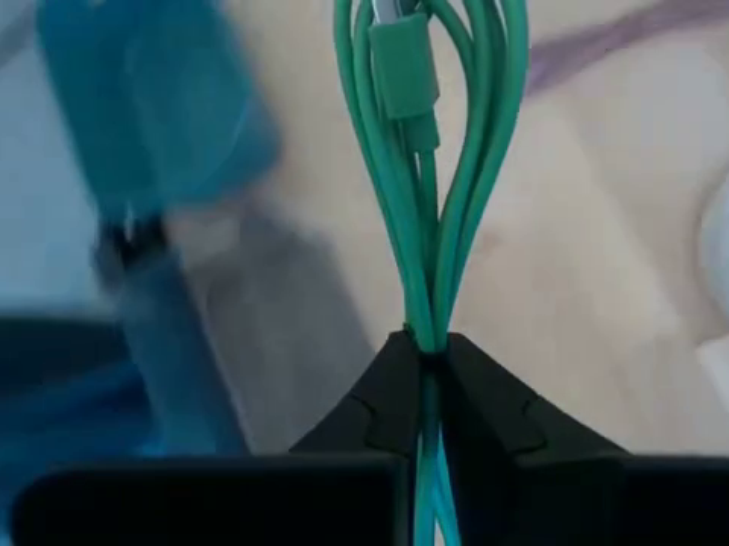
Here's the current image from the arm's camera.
The connector at (401, 76) and pixel (550, 225) are 27.7 centimetres apart.
Between the connector at (401, 76) and pixel (208, 225), the lens is nearest to the connector at (401, 76).
Checking pixel (199, 91) against pixel (653, 252), the farther from the camera turns out to be pixel (199, 91).
For pixel (427, 302) versus pixel (550, 225), closer to the camera is pixel (427, 302).
Pixel (655, 358) sits 31.1 centimetres from the camera.
The range from the camera to pixel (119, 232) is 39.5 centimetres.
